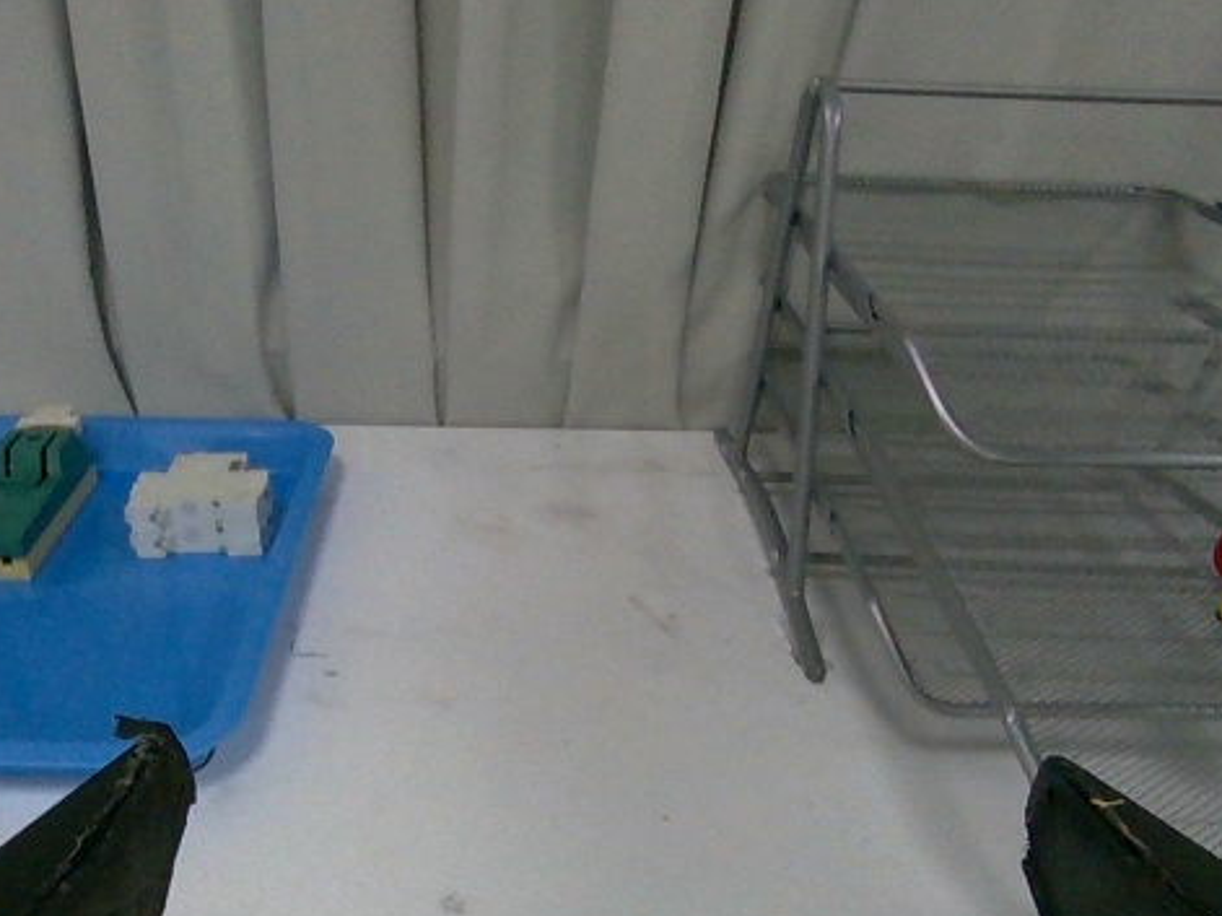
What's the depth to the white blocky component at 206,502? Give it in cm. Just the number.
60.4

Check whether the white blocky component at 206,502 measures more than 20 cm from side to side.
No

